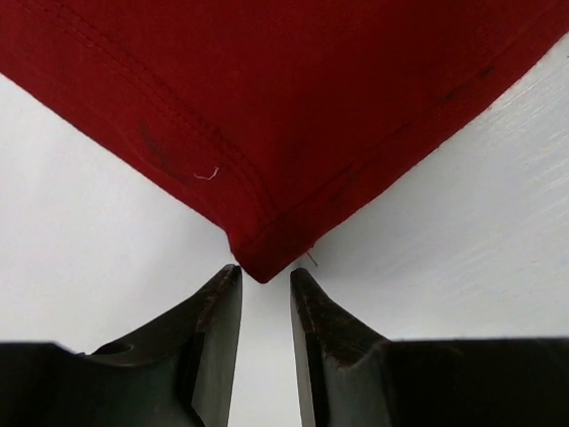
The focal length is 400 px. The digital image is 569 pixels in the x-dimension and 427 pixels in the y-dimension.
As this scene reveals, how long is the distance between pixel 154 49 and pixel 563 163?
11.8 cm

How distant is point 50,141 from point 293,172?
0.318 feet

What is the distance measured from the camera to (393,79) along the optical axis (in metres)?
0.105

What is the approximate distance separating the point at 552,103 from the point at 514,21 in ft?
0.077

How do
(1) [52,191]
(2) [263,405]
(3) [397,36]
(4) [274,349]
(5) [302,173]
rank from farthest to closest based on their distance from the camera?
(2) [263,405], (4) [274,349], (1) [52,191], (5) [302,173], (3) [397,36]

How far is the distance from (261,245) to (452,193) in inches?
2.57

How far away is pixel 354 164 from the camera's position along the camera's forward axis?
120mm

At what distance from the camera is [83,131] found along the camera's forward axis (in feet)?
0.457

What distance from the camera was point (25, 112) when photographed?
145 mm

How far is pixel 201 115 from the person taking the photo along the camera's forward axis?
0.125m

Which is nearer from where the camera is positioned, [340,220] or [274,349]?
[340,220]

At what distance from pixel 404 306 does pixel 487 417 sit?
12.6 centimetres

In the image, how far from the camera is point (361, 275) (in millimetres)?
147

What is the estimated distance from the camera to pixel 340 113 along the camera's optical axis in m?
0.114

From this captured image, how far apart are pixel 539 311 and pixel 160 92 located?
145mm

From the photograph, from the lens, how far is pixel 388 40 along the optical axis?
0.100m

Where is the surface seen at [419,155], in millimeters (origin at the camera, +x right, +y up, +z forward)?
(38, 16, 114)

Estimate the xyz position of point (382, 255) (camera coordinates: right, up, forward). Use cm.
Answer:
(3.5, -1.5, 13.9)

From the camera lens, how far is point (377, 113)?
0.111 metres

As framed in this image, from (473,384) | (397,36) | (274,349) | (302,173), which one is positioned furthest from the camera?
(274,349)

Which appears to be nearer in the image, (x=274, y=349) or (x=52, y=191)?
(x=52, y=191)

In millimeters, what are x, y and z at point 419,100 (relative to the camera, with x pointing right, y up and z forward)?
(36, 30, 106)

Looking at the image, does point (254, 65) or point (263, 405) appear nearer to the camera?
point (254, 65)
